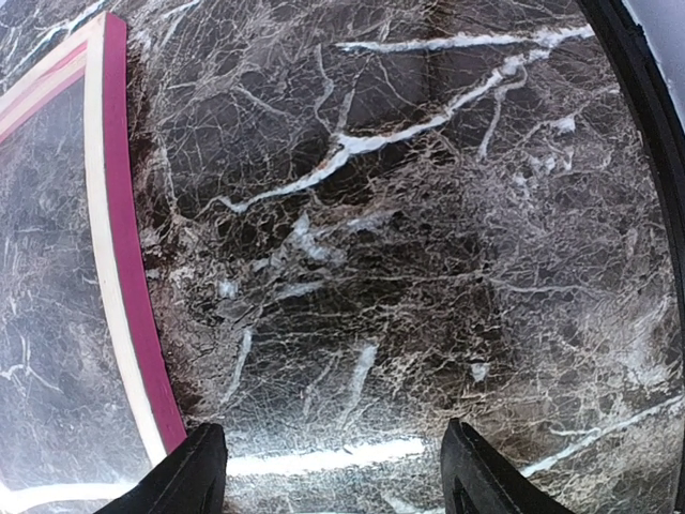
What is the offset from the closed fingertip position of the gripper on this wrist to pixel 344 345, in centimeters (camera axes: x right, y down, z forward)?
(0.4, -1.7, 5.2)

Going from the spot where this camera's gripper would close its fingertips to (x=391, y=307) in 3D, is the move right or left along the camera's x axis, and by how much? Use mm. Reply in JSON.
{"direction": "right", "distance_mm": 22}

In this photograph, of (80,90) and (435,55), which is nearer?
(435,55)

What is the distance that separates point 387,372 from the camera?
142mm

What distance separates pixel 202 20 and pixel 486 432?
23.7 centimetres

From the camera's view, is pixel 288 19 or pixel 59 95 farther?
pixel 59 95

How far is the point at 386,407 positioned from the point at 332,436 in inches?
1.13

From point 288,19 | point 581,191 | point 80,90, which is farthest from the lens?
point 80,90

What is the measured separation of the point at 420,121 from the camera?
5.30 inches

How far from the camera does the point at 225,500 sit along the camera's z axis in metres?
0.164

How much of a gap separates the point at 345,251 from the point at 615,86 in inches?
5.55

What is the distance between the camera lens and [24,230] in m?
0.192

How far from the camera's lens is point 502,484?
2.39 inches

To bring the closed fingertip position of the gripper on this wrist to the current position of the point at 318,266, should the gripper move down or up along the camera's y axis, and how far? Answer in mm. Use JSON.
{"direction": "up", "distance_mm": 49}

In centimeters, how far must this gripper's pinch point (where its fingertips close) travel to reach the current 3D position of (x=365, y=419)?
5.6

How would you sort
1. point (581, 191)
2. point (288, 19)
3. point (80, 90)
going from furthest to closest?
point (80, 90), point (288, 19), point (581, 191)

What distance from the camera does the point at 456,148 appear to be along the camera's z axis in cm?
13.2

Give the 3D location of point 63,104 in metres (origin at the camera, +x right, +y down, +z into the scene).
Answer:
(-0.174, -0.099, 0.179)

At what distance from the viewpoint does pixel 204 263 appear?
158 millimetres

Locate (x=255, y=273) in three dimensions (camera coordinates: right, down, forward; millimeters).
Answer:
(-33, 7, 153)

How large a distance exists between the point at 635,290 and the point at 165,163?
220 mm

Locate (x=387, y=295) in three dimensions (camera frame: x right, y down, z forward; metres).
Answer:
(0.021, 0.014, 0.141)

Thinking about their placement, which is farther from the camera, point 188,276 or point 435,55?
point 188,276

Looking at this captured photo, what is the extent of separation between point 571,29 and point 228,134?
163 mm

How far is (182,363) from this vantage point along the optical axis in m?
0.164

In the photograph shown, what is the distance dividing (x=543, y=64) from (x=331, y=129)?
0.095 m

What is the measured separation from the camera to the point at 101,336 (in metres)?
0.177
